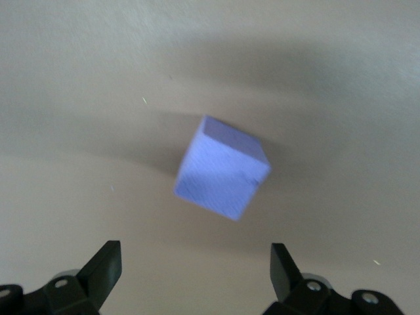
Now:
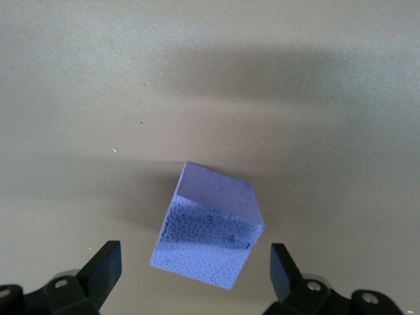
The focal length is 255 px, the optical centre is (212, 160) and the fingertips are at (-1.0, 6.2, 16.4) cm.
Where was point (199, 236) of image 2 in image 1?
[215, 170]
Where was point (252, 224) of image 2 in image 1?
[260, 164]
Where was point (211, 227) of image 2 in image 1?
[227, 163]
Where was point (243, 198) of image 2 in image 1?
[253, 147]
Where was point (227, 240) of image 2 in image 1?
[238, 176]
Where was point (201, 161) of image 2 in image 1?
[217, 116]
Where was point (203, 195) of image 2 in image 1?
[221, 137]
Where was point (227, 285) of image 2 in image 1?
[234, 217]
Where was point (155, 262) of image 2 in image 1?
[177, 190]
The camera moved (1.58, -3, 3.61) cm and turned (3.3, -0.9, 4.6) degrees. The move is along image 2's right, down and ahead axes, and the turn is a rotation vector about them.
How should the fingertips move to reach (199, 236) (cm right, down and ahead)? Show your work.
Match in image 1: (215, 170)
Lens distortion: small
With the camera's turn undone = (215, 170) rotated by (-3.3, 0.9, -4.6) degrees = (220, 184)
Disparity in y = 184 - 236 = -52 px
Pixels from centre = 184 - 160 = 24 px
Depth = (focal length * move down - pixels from centre * move ahead) / disparity = (255 * (-3) - 24 * 3.61) / (-52) = (-765 - 86.64) / (-52) = -851.64 / (-52) = 16.4 cm
Right of the camera = (x - centre x) * depth / focal length = (199 - 212) * 16.4 / 255 = -0.8 cm
Down from the camera = (y - centre y) * depth / focal length = (236 - 160) * 16.4 / 255 = 4.9 cm
From the fingertips = (right, down, depth) - fingertips = (-0.8, 4.9, 16.4) - (-1.0, 6.2, 16.4) = (0.2, -1.3, 0.0) cm
Between the fingers? maybe
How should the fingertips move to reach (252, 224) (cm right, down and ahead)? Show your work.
Match in image 1: (260, 164)
Lens distortion: small
With the camera's turn undone = (260, 164) rotated by (-3.3, 0.9, -4.6) degrees = (265, 175)
Disparity in y = 175 - 224 = -49 px
Pixels from centre = 175 - 160 = 15 px
Depth = (focal length * move down - pixels from centre * move ahead) / disparity = (255 * (-3) - 15 * 3.61) / (-49) = (-765 - 54.15) / (-49) = -819.15 / (-49) = 16.7 cm
Right of the camera = (x - centre x) * depth / focal length = (252 - 212) * 16.7 / 255 = 2.6 cm
Down from the camera = (y - centre y) * depth / focal length = (224 - 160) * 16.7 / 255 = 4.2 cm
From the fingertips = (right, down, depth) - fingertips = (2.6, 4.2, 16.7) - (-1.0, 6.2, 16.4) = (3.6, -2.0, 0.3) cm
Between the fingers? no
